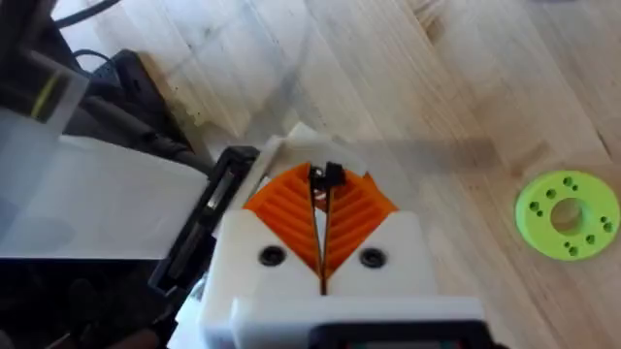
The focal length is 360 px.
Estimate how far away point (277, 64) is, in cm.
39.8
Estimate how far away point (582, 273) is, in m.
0.365
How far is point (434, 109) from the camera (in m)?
0.378
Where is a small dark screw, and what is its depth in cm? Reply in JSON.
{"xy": [273, 255], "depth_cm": 14.2}
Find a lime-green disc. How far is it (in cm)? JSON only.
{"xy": [574, 243], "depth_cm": 34.6}
